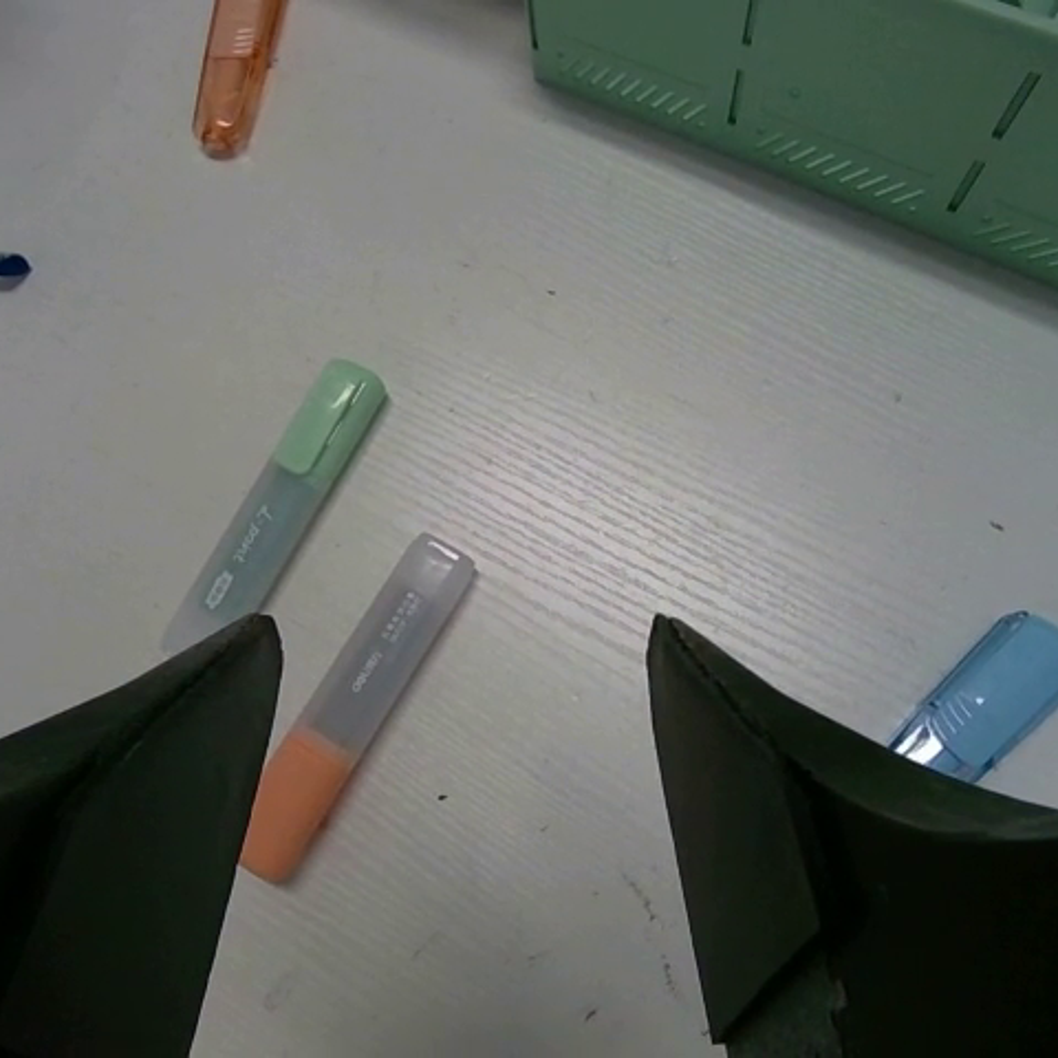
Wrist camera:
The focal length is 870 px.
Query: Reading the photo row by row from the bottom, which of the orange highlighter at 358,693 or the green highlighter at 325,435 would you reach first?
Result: the orange highlighter
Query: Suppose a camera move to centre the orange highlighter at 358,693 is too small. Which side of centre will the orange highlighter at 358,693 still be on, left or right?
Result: left
